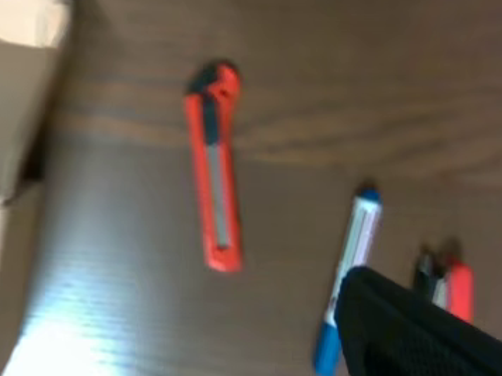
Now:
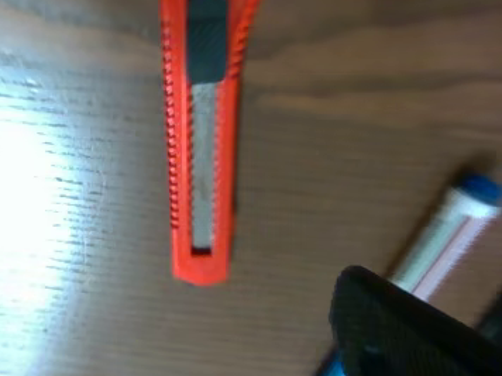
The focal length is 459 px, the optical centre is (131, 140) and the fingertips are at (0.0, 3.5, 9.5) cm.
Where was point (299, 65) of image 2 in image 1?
[259, 138]
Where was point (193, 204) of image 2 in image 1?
[215, 217]
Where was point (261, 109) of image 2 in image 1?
[243, 162]
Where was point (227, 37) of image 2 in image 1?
[219, 126]
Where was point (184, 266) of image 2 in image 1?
[213, 258]
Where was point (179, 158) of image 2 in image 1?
[204, 190]
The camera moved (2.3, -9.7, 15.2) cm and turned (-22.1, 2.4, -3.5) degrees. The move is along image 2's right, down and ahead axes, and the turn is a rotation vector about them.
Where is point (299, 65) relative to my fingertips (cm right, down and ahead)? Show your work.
Same point in image 1: (259, 138)
Lens distortion: small
Without the rotation = (259, 138) rotated by (22.1, -2.4, 3.5) degrees = (253, -39)
Disparity in y = -39 - 65 = -104 px
Pixels from centre = -39 - 140 = -179 px
Depth = (focal length * move down - pixels from centre * move ahead) / disparity = (459 * (-9.7) - (-179) * 15.2) / (-104) = (-4452.3 - (-2720.8)) / (-104) = -1731.5 / (-104) = 16.6 cm
Right of the camera = (x - centre x) * depth / focal length = (299 - 131) * 16.6 / 459 = 6.1 cm
Down from the camera = (y - centre y) * depth / focal length = (65 - 140) * 16.6 / 459 = -2.7 cm
Offset = (right, down, depth) - fingertips = (6.1, -2.7, 16.6) - (0.0, 3.5, 9.5) = (6.1, -6.2, 7.1) cm
If I closed now, would that point be between the fingertips? no
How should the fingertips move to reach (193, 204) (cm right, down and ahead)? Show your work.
Same point in image 1: (215, 217)
Lens distortion: small
Without the rotation = (215, 217) rotated by (22.1, -2.4, 3.5) degrees = (196, 42)
Disparity in y = 42 - 204 = -162 px
Pixels from centre = 42 - 140 = -98 px
Depth = (focal length * move down - pixels from centre * move ahead) / disparity = (459 * (-9.7) - (-98) * 15.2) / (-162) = (-4452.3 - (-1489.6)) / (-162) = -2962.7 / (-162) = 18.3 cm
Right of the camera = (x - centre x) * depth / focal length = (193 - 131) * 18.3 / 459 = 2.5 cm
Down from the camera = (y - centre y) * depth / focal length = (204 - 140) * 18.3 / 459 = 2.6 cm
Offset = (right, down, depth) - fingertips = (2.5, 2.6, 18.3) - (0.0, 3.5, 9.5) = (2.5, -0.9, 8.8) cm
If I closed now, would that point be between the fingertips? no
